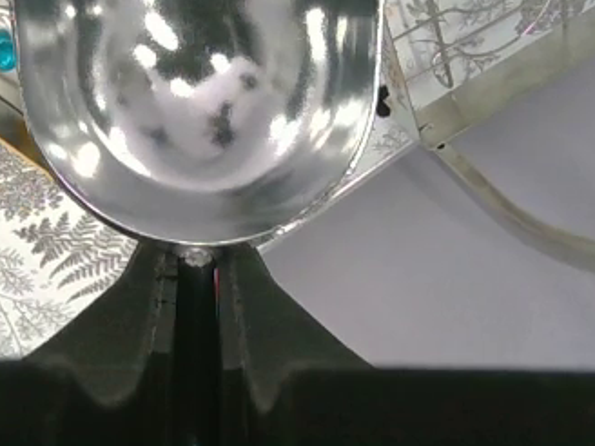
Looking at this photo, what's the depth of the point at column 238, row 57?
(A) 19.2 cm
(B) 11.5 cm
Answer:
B
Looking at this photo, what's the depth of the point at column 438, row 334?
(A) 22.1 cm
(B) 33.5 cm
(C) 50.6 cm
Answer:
C
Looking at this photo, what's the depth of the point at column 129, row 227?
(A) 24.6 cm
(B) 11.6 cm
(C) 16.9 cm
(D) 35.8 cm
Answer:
B
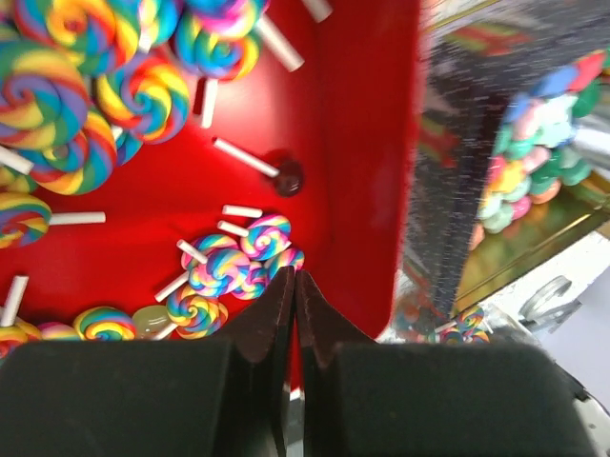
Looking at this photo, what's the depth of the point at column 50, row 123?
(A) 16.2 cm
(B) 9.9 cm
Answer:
B
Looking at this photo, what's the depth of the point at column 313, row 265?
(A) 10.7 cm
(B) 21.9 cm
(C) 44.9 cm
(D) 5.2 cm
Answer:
B
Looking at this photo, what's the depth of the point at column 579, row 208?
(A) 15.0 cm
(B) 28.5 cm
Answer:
B
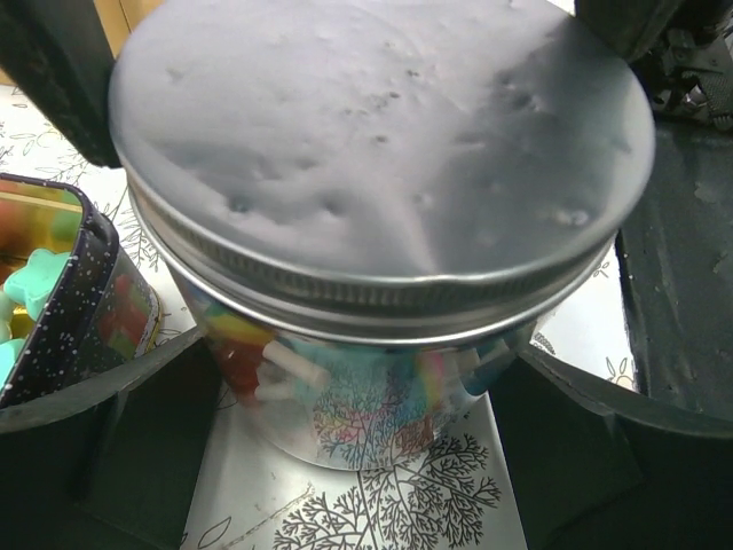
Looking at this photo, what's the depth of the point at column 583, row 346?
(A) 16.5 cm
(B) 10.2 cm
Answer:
A
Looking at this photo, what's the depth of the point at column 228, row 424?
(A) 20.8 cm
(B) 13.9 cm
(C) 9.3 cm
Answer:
B
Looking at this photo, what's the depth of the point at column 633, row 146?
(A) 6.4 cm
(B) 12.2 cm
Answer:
A
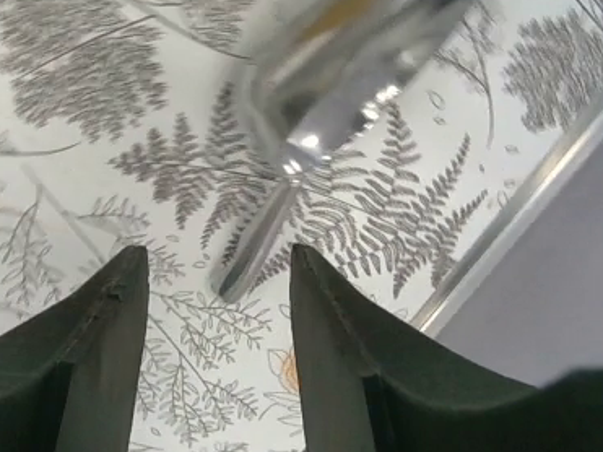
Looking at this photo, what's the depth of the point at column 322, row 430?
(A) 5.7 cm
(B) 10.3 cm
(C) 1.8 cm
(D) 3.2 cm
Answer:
B
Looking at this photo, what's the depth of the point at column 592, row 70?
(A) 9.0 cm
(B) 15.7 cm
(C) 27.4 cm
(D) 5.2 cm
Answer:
C
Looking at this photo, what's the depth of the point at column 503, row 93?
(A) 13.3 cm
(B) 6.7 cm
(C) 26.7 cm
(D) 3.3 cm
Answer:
C
